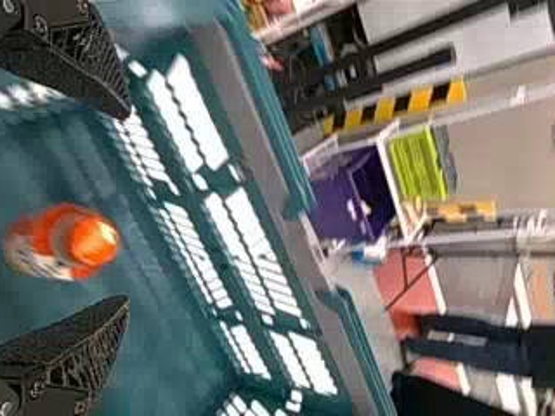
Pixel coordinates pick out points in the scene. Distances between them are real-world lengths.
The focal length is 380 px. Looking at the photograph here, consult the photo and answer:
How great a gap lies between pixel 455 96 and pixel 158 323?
1.75 meters

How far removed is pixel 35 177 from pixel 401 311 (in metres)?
2.81

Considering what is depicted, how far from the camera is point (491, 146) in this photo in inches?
70.55

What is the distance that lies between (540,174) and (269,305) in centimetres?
181.4

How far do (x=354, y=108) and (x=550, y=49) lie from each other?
35.73 inches

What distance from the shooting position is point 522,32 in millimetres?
1560

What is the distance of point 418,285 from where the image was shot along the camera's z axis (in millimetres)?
3098

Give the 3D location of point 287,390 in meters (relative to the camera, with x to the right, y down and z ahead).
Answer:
(0.012, 0.230, 0.472)

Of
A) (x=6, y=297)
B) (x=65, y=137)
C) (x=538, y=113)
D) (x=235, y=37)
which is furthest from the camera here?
(x=538, y=113)

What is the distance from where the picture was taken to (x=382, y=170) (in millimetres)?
1904

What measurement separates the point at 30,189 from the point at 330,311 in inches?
12.65

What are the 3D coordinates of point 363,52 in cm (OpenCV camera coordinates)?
(26.8, -48.5, 116.8)

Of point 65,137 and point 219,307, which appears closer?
point 65,137

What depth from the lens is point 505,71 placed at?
1.64 meters

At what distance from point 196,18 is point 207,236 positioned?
224mm

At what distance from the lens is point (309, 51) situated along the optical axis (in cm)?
216.5

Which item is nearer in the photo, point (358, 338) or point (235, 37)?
point (235, 37)

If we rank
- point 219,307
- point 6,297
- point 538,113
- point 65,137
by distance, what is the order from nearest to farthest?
point 6,297, point 65,137, point 219,307, point 538,113

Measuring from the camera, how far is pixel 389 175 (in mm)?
1752

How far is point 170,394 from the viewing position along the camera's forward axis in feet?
1.53

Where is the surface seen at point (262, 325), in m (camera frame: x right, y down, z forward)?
(-0.017, 0.135, 0.434)

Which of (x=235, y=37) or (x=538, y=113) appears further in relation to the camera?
(x=538, y=113)

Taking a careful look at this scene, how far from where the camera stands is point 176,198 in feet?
1.34
